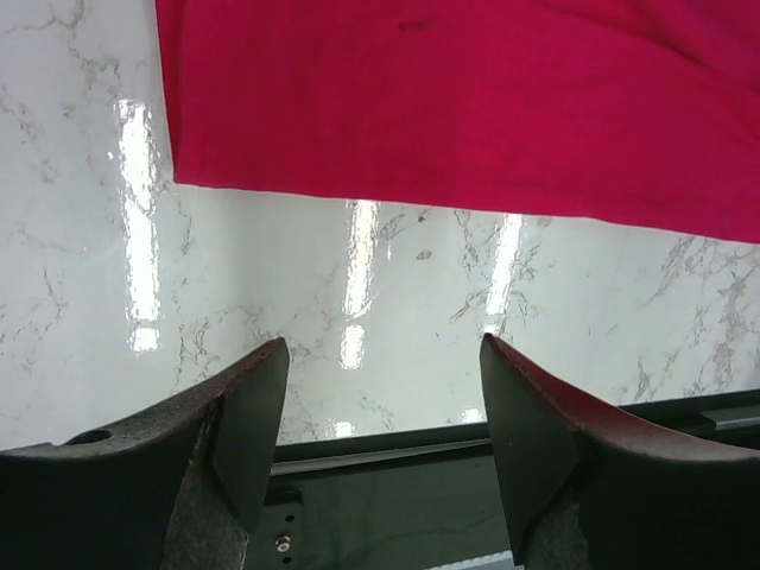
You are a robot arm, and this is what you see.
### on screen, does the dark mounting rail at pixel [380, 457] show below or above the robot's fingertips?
below

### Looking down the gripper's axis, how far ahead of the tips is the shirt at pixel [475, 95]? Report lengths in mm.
183

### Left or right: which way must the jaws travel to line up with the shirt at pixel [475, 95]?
right

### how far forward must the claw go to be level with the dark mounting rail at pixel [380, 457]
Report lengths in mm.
45

